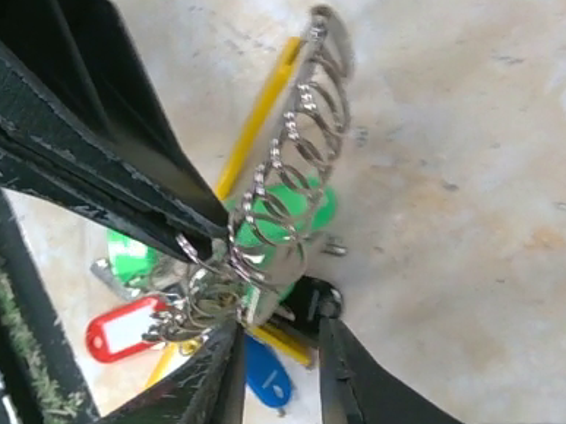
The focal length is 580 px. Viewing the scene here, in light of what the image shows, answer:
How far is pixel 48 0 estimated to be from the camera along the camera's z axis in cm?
14.3

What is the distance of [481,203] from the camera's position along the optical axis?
0.730ft

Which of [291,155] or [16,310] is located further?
[16,310]

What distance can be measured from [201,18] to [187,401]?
0.696 feet

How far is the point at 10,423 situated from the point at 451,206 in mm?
230

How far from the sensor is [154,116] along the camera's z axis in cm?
15.9

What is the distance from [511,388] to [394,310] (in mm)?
53

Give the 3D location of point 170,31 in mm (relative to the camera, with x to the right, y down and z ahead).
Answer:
(-51, -82, 268)

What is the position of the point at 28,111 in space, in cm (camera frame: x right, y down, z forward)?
(-5.3, -2.1, 12.1)

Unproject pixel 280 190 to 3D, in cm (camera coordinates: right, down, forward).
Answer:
(-0.1, -0.5, 14.9)

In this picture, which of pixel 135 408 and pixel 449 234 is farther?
pixel 449 234

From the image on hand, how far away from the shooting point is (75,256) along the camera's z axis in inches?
10.76

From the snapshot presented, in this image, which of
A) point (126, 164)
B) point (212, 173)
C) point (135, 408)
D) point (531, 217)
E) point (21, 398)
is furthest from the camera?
point (21, 398)

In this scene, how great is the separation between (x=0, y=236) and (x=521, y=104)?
0.262 meters

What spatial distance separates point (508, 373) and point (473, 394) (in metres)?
0.016

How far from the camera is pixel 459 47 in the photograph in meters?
0.230

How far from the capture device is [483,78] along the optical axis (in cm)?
22.7

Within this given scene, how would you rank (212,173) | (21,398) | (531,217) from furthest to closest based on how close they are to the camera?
1. (21,398)
2. (212,173)
3. (531,217)

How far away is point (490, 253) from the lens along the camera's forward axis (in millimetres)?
220

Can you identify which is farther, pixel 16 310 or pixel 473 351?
pixel 16 310

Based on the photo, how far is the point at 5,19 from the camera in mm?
144

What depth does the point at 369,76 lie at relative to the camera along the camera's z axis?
24.0cm

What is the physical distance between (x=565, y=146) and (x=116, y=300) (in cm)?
20.2
